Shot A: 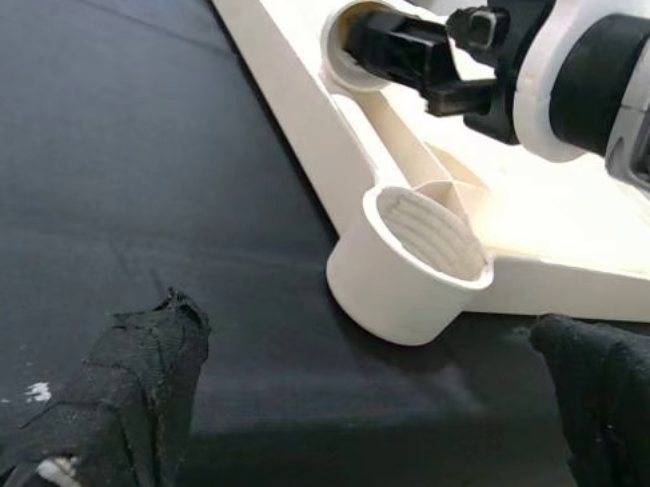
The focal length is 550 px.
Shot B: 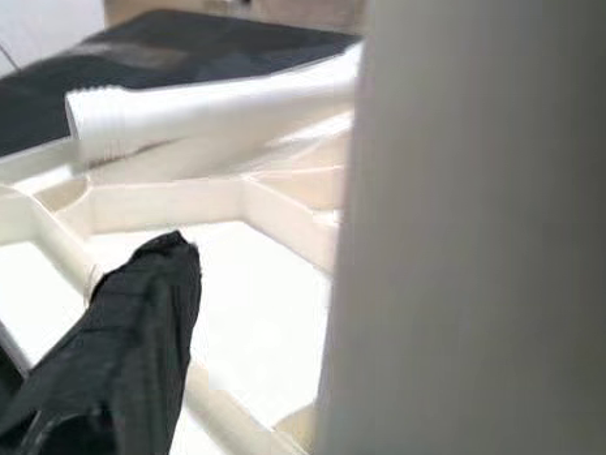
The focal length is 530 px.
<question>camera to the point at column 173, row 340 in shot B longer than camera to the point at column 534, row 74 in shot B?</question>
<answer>Yep</answer>
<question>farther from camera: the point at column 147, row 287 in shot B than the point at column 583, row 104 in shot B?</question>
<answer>Yep</answer>
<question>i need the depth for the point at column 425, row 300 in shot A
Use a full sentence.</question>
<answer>The photo places the point at column 425, row 300 in shot A at a depth of 0.213 meters.</answer>
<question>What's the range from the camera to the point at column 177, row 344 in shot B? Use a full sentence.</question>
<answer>The z-distance from the camera to the point at column 177, row 344 in shot B is 0.084 meters.</answer>
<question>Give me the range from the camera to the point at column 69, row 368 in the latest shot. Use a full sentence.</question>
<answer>Looking through the camera, the point at column 69, row 368 in the latest shot is about 0.065 meters away.</answer>
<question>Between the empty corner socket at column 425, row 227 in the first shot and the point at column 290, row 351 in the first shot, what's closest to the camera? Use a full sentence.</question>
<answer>Checking the empty corner socket at column 425, row 227 in the first shot against the point at column 290, row 351 in the first shot, the one with less depth is the point at column 290, row 351 in the first shot.</answer>
